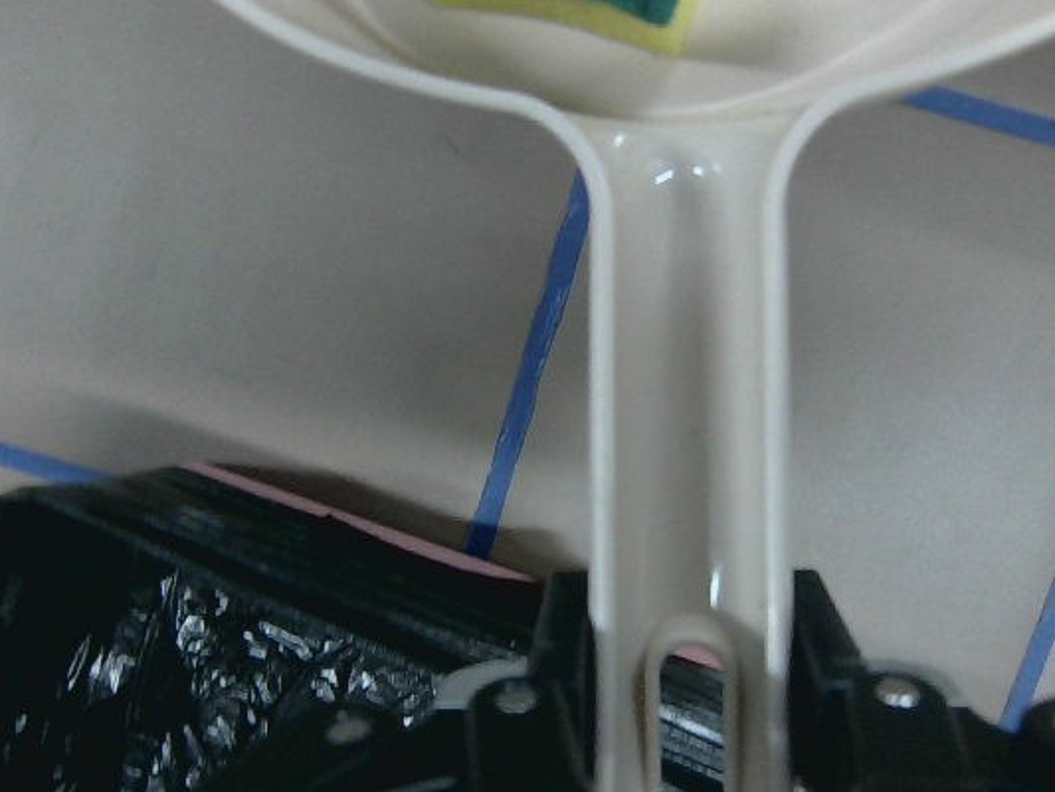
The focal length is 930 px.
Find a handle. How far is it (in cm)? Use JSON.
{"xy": [689, 292], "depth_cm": 15.3}
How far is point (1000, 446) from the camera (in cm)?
37.6
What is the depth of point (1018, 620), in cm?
38.6
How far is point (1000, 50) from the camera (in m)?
0.151
